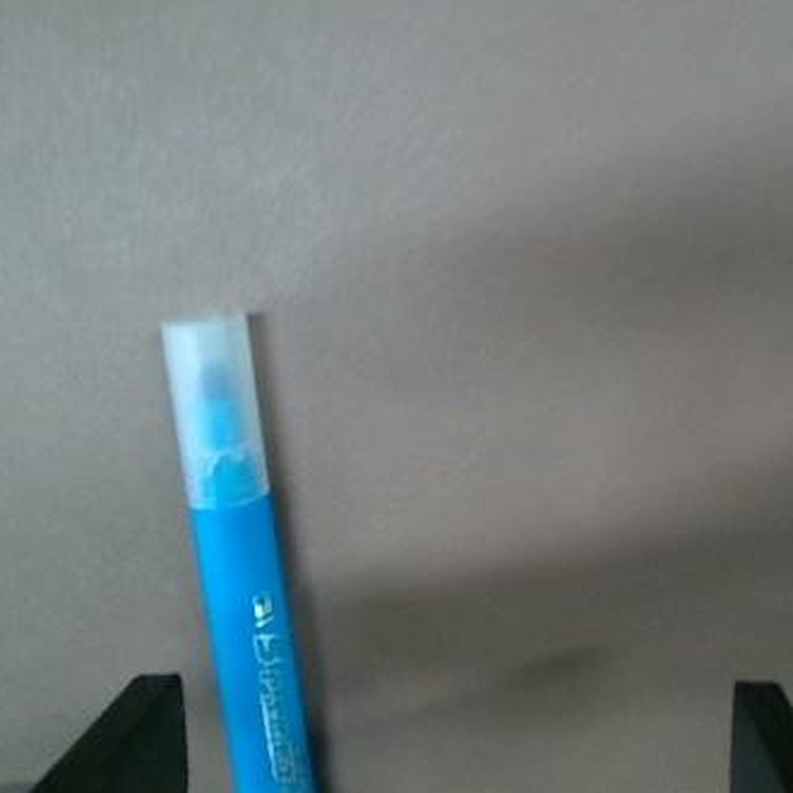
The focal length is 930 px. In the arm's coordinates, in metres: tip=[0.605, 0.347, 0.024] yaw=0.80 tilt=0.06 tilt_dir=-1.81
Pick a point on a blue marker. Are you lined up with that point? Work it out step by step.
Blue marker: at (212, 373)
Where the gripper would land: (482, 634)
Gap right in the image ≈ -0.050 m
Gap up in the image ≈ 0.056 m
Image right, in the arm's axes = (cos(yaw), sin(yaw)) = (cos(0.80), sin(0.80)) = (0.697, 0.717)
Image up, in the arm's axes = (-sin(yaw), cos(yaw)) = (-0.717, 0.697)
Move = gap right × image right + gap up × image up = -0.050 × (0.697, 0.717) + 0.056 × (-0.717, 0.697) = (-0.075, 0.003) m
Target = tip + move = (0.605, 0.347) + (-0.075, 0.003) = (0.530, 0.350) m
Distance to move = √((-0.075)² + 0.003²) = 0.075 m
Lined up (within 0.02 m)? 0.075 ≥ 0.02, so no
